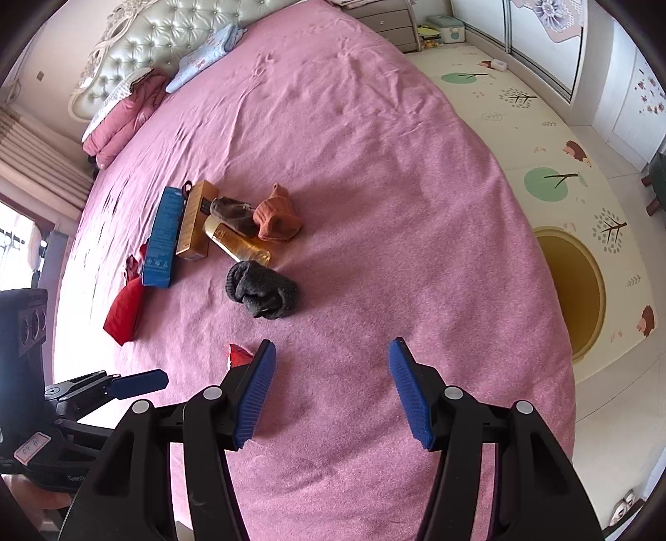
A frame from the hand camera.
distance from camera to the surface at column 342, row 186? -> Approximately 11.4 in.
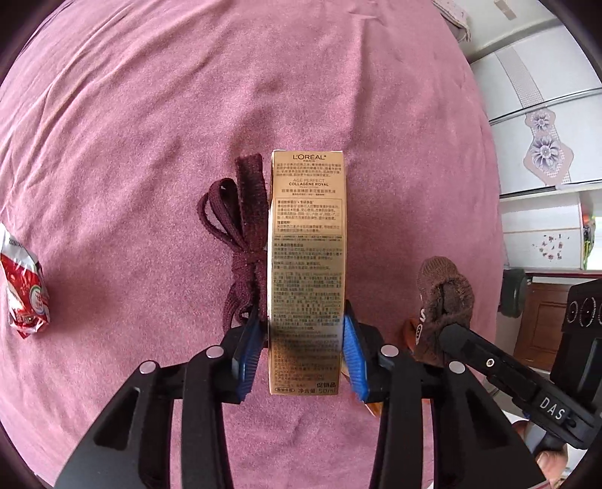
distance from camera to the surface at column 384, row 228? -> Approximately 7.2 in.
